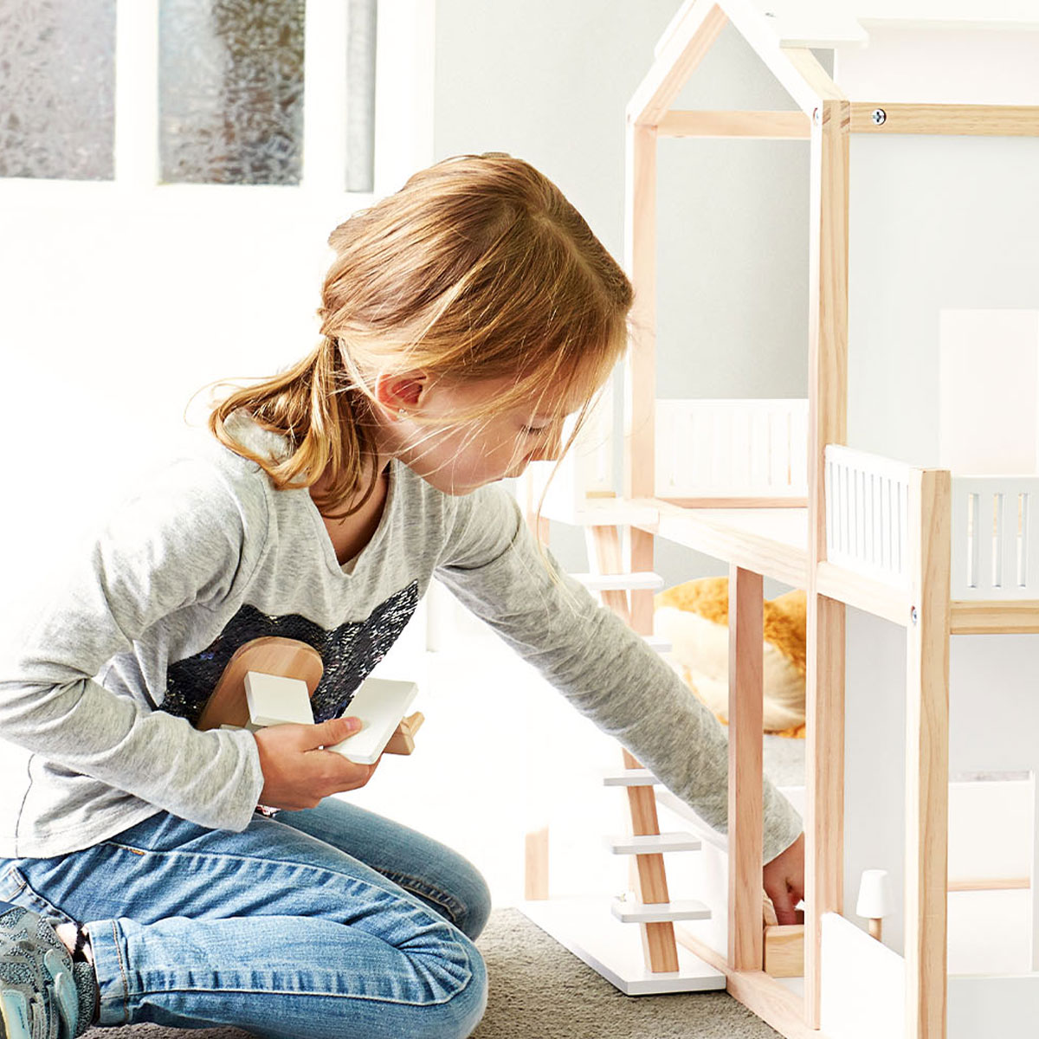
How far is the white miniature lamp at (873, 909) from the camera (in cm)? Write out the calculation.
Edge pixels: (881, 869), (872, 937)
Actual span ≈ 4.2 cm
Apparent span = √((881 - 872)² + (937 - 869)²) = 69 px
Focal length ≈ 3760 px
Depth = focal length · actual span / apparent span = 3760 · 4.2 / 69 = 228.9 cm
